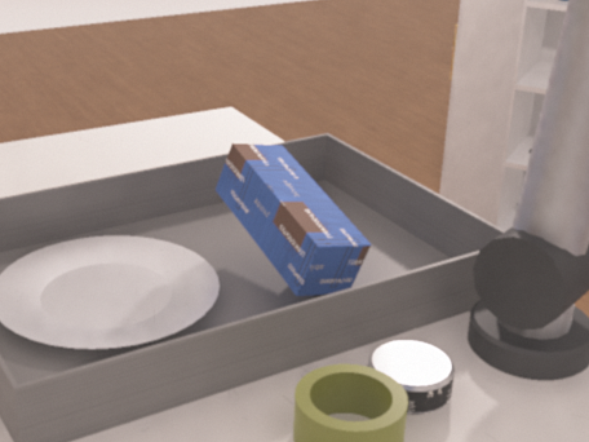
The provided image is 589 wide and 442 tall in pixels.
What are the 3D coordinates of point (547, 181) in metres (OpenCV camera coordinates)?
(0.243, -0.038, 0.936)

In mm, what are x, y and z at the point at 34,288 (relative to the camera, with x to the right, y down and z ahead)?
(-304, 79, 1111)

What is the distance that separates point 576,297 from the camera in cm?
98.1

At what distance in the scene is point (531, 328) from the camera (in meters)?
0.981

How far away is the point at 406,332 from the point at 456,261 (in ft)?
0.317

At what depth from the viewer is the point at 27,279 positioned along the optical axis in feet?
3.685

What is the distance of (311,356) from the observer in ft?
3.312

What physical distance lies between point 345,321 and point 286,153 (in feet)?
0.871

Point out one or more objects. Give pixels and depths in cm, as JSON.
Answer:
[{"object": "plate", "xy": [103, 292], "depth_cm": 111.5}, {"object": "can", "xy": [417, 374], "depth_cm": 94.1}]

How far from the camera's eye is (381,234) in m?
1.288

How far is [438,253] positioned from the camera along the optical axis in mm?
1243

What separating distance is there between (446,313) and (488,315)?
0.066 meters

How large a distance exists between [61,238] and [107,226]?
6.5cm

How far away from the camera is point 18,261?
115.4cm

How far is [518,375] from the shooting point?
0.999 metres
